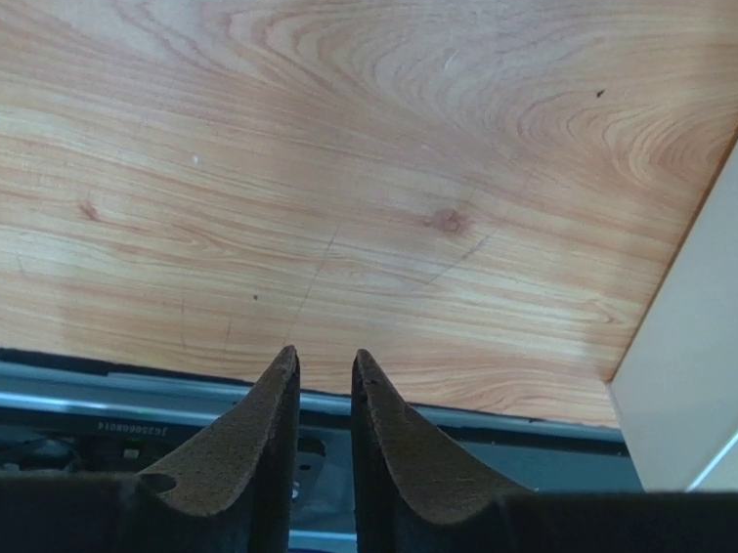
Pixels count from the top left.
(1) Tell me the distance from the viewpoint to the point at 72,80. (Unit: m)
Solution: around 0.187 m
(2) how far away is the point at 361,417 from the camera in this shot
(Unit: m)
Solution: around 0.105 m
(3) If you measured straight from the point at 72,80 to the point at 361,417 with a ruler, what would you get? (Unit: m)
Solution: around 0.147 m
